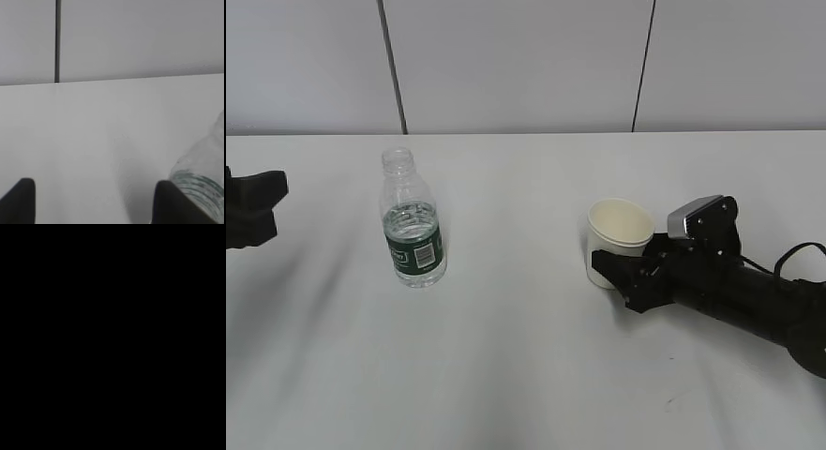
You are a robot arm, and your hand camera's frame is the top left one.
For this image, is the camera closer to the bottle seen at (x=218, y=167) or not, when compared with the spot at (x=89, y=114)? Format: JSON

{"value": true}

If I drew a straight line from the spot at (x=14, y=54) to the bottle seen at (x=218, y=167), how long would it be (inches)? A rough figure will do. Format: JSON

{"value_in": 15}

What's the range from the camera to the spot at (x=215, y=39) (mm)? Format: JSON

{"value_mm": 587}

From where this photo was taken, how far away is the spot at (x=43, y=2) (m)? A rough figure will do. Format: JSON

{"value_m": 0.45}

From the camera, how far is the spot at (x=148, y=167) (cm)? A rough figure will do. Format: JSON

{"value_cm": 39}

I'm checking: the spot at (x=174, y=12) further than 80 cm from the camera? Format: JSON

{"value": false}

